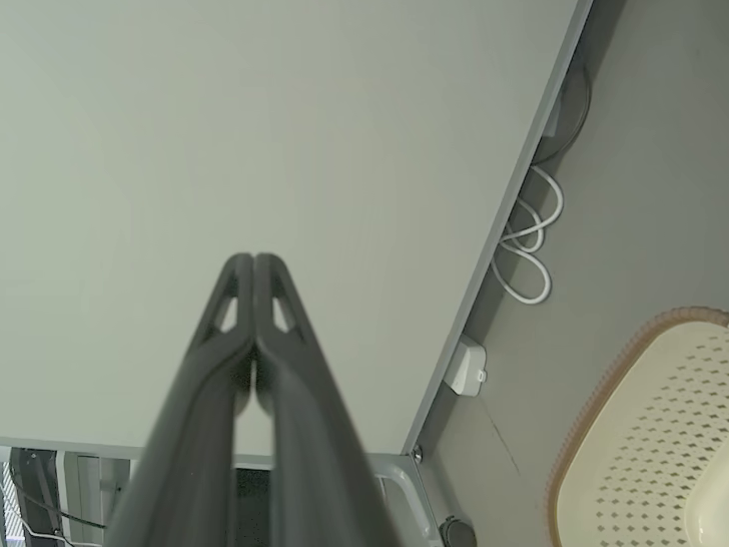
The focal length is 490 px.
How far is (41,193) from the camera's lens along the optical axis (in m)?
0.590

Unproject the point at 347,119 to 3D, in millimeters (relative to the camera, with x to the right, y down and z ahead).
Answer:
(-22, -205, 648)

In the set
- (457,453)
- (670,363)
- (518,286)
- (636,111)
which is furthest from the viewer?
(457,453)

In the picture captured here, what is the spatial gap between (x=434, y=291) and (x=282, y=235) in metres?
0.270

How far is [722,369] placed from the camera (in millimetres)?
470

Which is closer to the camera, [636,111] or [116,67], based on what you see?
[116,67]

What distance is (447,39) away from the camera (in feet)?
2.065

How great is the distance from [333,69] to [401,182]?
18.9 centimetres

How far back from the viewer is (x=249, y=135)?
62.4 centimetres

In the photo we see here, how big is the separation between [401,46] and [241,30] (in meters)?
0.201

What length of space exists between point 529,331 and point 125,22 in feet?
2.369

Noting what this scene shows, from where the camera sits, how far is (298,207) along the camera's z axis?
0.697 metres

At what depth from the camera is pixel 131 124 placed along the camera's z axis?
1.892ft

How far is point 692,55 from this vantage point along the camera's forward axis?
0.598 m

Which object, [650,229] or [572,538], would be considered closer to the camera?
[572,538]

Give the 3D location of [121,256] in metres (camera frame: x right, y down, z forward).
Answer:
(-0.355, -0.023, 0.666)

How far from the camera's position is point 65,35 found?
1.653 feet

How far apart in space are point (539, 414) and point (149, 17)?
0.763 m

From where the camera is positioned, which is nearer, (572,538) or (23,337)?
(572,538)

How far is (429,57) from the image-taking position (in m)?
0.635

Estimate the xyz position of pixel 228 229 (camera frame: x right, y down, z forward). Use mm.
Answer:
(-196, -63, 686)

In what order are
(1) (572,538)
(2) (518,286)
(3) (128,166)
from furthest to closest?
(2) (518,286)
(3) (128,166)
(1) (572,538)

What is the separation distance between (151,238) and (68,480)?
620 mm
